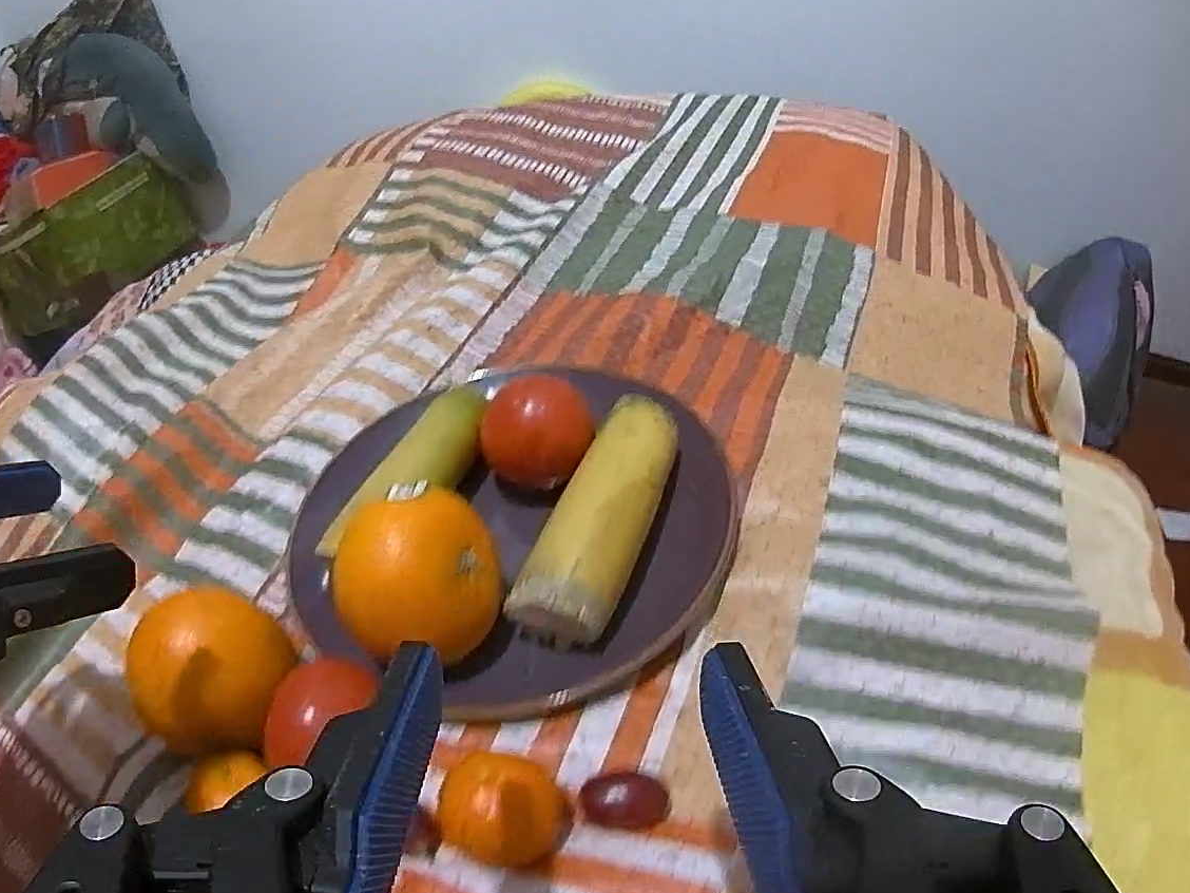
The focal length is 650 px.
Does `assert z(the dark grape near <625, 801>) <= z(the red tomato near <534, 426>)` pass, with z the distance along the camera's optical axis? yes
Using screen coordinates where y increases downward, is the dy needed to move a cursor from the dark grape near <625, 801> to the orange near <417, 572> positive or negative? negative
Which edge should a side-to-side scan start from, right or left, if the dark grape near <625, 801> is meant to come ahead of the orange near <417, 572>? right
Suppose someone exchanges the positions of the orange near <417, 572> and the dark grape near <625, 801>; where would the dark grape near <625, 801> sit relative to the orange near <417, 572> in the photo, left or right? left
